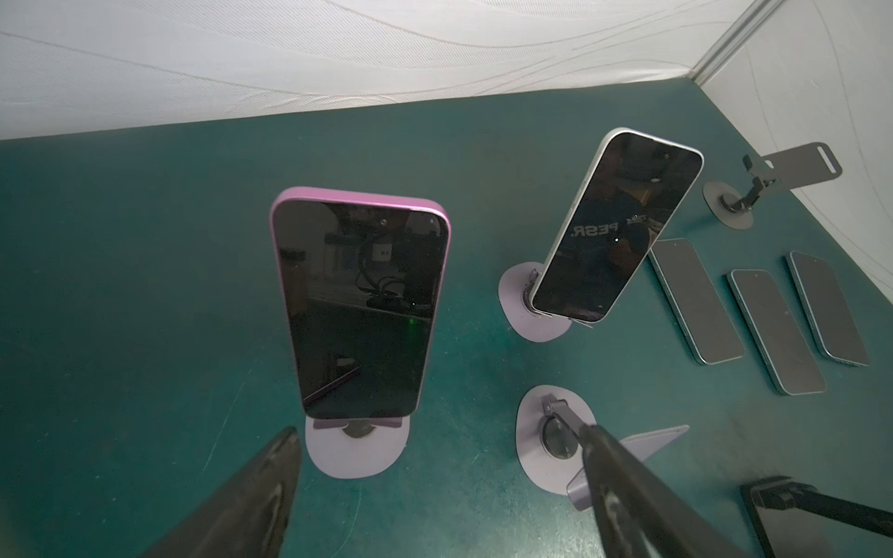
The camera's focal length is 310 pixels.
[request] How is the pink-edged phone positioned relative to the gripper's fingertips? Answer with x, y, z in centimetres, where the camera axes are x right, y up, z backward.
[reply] (-3.8, 3.5, -5.0)
